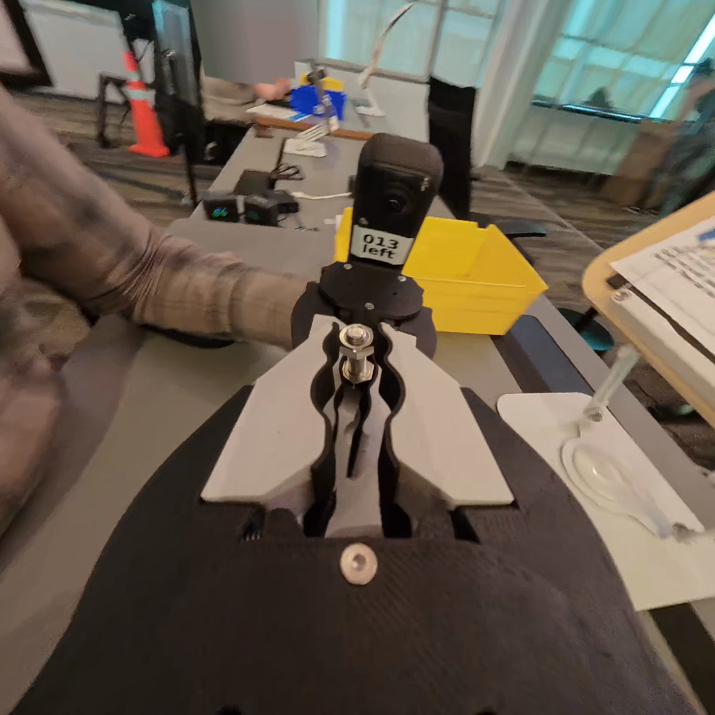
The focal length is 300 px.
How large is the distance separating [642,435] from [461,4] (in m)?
5.46

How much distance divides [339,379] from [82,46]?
5335mm

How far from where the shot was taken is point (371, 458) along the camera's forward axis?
14.1cm

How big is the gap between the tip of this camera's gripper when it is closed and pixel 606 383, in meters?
0.34

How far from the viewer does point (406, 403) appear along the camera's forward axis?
88mm

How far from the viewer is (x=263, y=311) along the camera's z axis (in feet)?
1.00

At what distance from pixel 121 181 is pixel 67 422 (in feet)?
9.93

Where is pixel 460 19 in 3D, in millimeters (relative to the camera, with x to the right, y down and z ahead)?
(1260, -4147, 3685)

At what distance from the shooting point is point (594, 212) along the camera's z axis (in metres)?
3.66

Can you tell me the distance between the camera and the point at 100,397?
32.3cm

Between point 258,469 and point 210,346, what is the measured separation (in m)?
0.36

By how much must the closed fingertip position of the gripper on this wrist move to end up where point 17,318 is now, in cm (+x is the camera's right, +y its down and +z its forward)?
(-26.5, -1.5, 8.0)

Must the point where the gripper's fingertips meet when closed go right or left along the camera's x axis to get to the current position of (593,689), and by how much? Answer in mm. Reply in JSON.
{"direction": "right", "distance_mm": 30}

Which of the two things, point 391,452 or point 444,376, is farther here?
point 444,376

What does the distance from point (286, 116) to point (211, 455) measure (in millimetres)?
1992

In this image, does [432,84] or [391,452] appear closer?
[391,452]

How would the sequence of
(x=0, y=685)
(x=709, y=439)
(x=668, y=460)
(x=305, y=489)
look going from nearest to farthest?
(x=305, y=489) → (x=0, y=685) → (x=668, y=460) → (x=709, y=439)

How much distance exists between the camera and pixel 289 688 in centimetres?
3.8

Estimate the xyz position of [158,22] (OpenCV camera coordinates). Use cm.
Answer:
(-85.5, -144.0, 128.8)

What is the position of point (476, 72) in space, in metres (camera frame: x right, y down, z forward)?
(1.613, -3.847, 4.054)

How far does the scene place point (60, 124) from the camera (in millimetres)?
3081

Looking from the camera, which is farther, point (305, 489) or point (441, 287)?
point (441, 287)

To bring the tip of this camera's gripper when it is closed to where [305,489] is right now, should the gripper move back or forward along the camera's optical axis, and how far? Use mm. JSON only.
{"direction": "back", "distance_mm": 84}

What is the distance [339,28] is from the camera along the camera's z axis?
11.950 ft

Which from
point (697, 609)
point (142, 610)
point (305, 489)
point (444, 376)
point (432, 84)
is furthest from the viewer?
point (432, 84)

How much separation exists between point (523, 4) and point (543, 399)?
18.260 feet

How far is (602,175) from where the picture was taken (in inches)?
179.82
